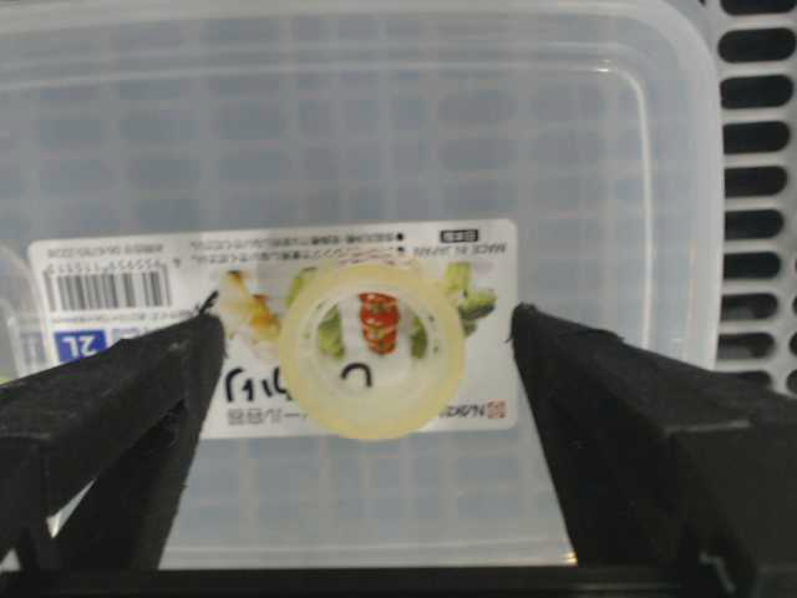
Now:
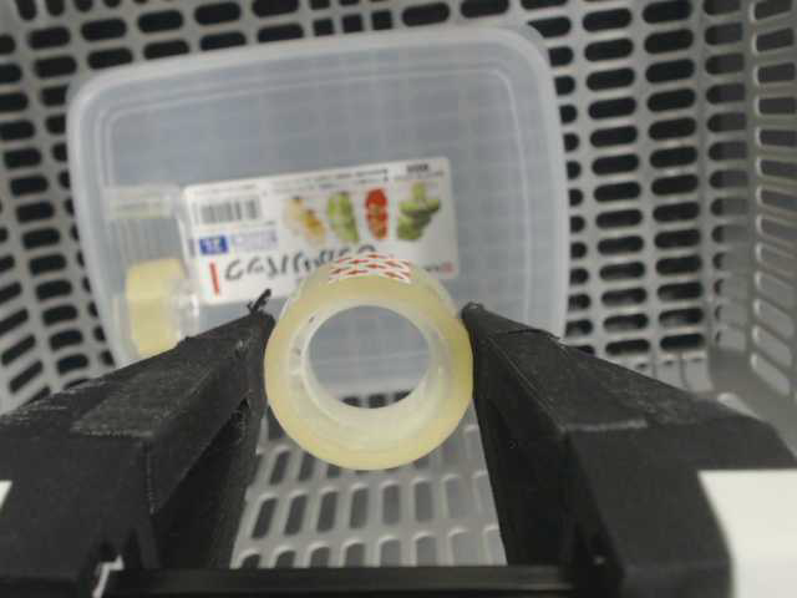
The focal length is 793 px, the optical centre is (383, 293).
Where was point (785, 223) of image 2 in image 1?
out of view
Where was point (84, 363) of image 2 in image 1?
out of view
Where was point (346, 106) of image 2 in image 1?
[335, 113]
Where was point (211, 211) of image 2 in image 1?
[78, 286]
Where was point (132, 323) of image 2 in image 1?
out of view
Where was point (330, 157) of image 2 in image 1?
[300, 205]
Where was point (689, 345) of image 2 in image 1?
out of view
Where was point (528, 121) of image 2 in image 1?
[667, 163]
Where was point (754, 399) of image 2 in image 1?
out of view
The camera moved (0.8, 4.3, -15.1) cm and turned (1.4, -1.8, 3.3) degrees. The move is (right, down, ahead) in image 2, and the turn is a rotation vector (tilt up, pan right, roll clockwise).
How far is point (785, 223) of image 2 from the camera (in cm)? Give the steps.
In image 1: out of view, so can't triangulate
Depth: about 37.2 cm
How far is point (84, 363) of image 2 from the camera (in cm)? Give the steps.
In image 1: out of view, so can't triangulate
Depth: about 43.1 cm
